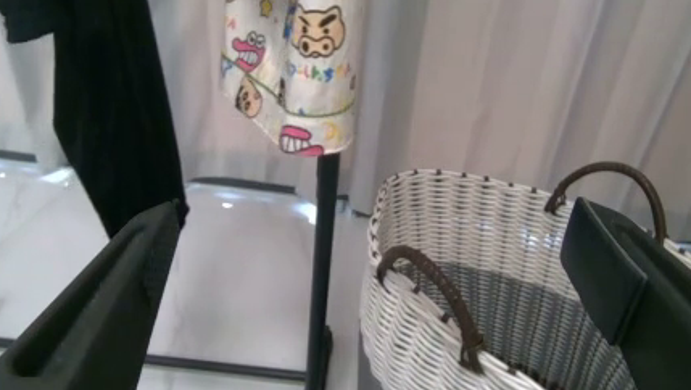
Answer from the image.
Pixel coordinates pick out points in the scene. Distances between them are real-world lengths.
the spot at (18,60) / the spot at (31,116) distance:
0.5 ft.
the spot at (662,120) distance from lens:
4.3 ft.
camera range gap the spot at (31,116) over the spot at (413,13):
0.7 ft.
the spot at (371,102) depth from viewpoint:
4.4 ft.
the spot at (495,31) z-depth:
4.1 ft.
